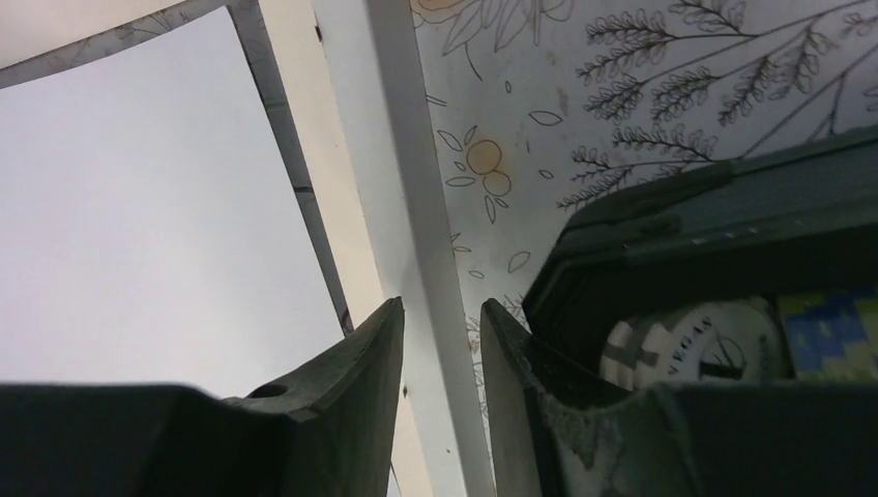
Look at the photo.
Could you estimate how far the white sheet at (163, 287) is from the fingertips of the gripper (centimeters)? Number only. 22.3
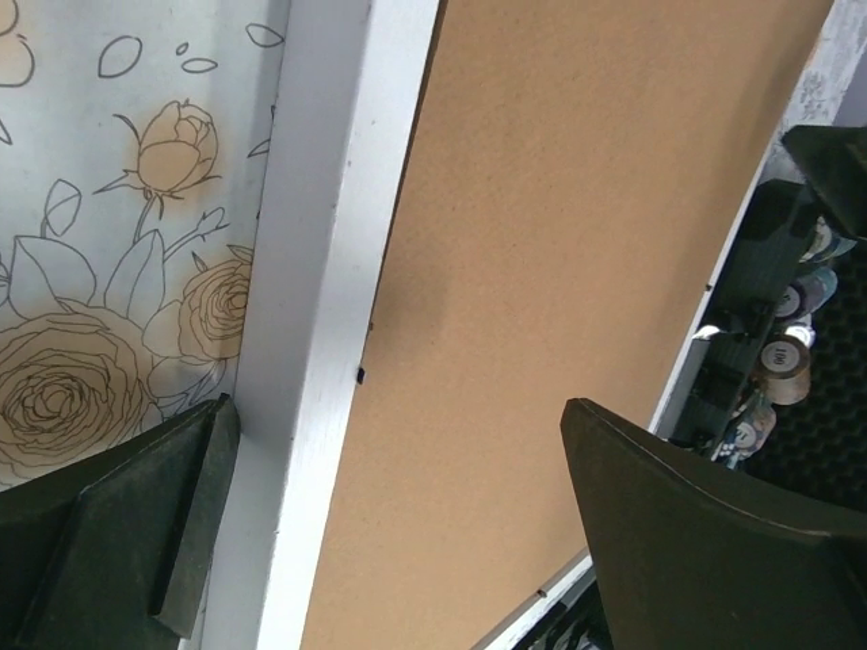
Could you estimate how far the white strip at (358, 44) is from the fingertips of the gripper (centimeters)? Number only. 8.3
